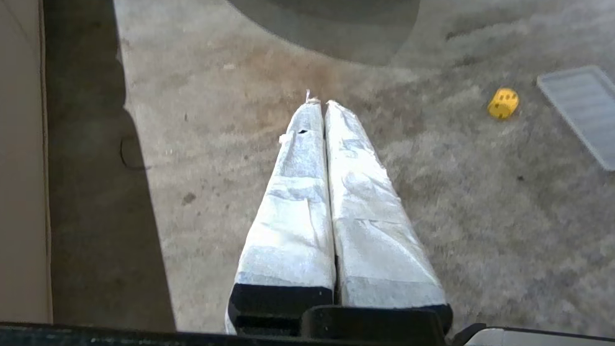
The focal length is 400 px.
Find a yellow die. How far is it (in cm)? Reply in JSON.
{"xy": [502, 105], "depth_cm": 86.7}
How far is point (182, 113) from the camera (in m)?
0.870
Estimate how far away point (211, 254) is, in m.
0.706
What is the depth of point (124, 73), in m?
0.924
